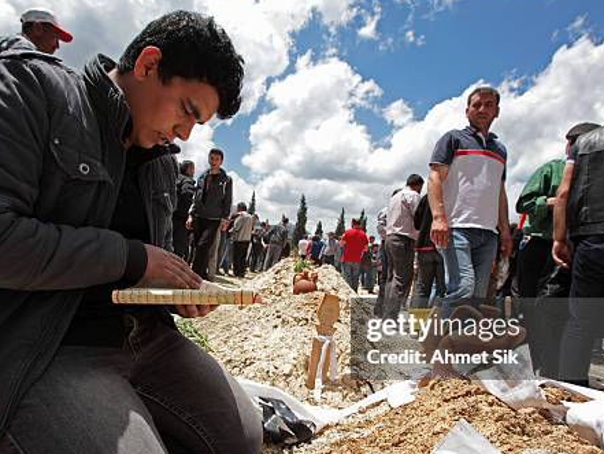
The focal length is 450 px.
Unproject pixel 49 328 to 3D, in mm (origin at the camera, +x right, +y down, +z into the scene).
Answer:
(-773, 311, 1329)

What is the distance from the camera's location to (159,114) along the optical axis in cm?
162

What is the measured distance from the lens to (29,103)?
4.45ft

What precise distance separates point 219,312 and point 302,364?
240 centimetres

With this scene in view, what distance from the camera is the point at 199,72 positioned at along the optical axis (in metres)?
1.59

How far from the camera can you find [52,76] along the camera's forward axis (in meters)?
1.45

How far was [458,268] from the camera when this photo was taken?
3448mm

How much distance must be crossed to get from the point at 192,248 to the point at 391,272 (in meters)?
3.54

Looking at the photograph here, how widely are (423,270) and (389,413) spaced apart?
2950mm

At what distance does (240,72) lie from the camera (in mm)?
1724

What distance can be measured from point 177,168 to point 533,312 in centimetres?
333

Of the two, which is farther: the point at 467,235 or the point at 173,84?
the point at 467,235

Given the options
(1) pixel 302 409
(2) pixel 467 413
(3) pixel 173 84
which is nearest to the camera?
(3) pixel 173 84

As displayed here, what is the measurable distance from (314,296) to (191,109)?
3921mm

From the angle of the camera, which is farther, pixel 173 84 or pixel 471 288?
pixel 471 288

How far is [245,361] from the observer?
12.8ft

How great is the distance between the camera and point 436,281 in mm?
5490

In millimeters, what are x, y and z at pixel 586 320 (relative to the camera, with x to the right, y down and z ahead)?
(1736, 574, 2851)

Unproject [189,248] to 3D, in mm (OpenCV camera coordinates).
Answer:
(-2097, 412, 8269)

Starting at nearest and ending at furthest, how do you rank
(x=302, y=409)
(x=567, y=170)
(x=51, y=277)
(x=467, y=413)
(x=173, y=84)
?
1. (x=51, y=277)
2. (x=173, y=84)
3. (x=467, y=413)
4. (x=302, y=409)
5. (x=567, y=170)

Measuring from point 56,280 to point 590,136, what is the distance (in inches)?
126

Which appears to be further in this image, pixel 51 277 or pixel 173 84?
pixel 173 84

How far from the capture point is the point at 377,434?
216cm
